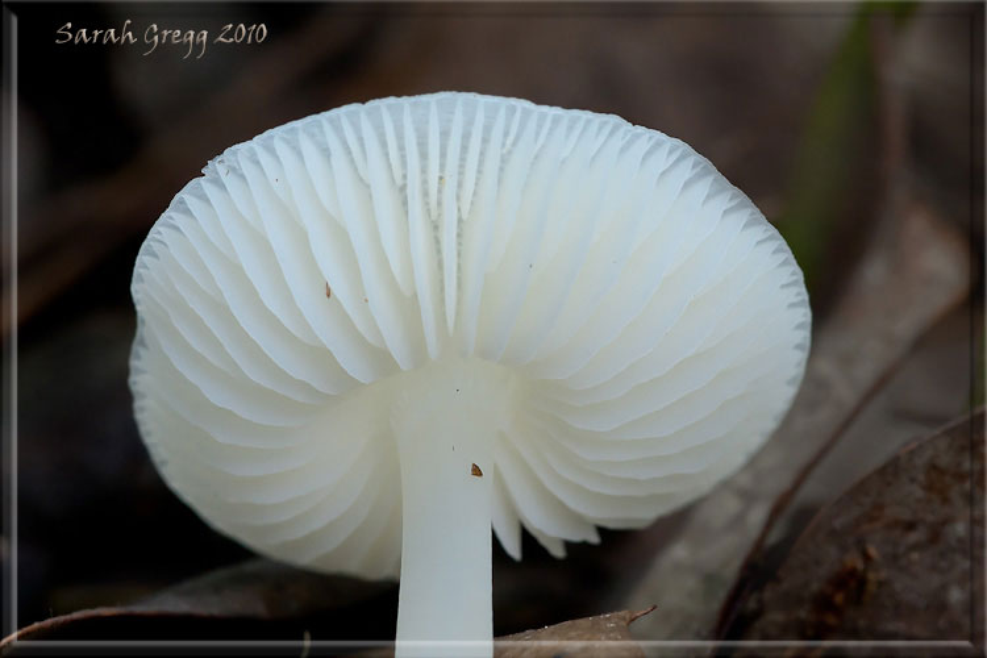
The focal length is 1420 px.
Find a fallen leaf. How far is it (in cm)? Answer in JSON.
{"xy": [813, 420], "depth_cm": 7.8}
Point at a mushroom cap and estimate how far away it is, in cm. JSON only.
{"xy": [473, 282], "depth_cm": 5.6}
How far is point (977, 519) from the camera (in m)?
0.07
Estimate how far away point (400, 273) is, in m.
0.06
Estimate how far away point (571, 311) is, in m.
0.06
